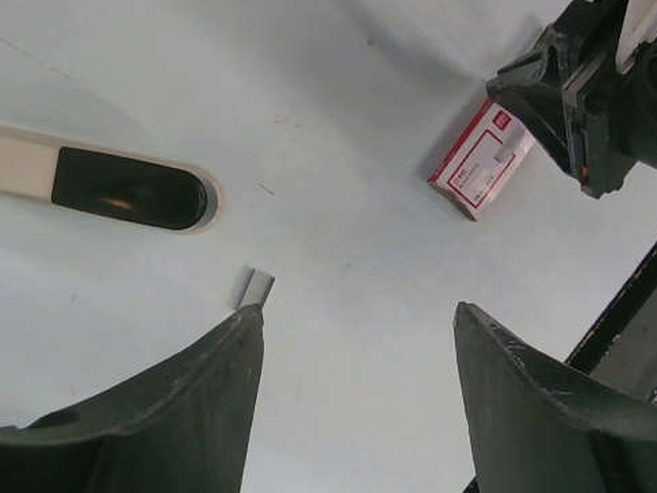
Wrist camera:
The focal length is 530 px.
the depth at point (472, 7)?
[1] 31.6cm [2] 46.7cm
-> 1
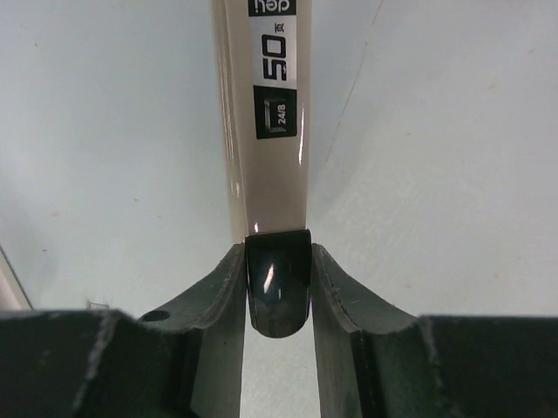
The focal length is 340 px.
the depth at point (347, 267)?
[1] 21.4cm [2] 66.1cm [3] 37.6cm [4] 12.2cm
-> 1
